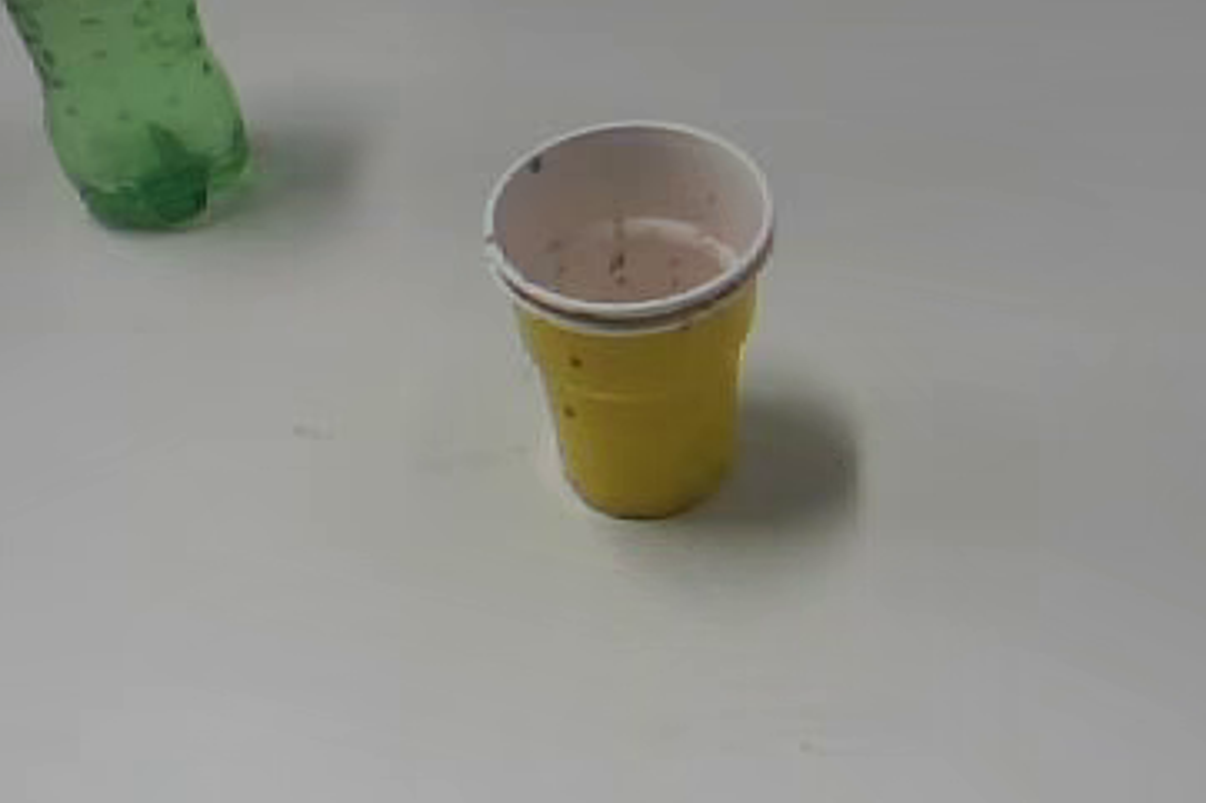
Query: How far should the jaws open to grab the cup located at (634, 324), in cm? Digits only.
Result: 5.8
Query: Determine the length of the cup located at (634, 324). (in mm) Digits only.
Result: 96
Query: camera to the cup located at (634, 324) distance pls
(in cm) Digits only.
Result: 37.4
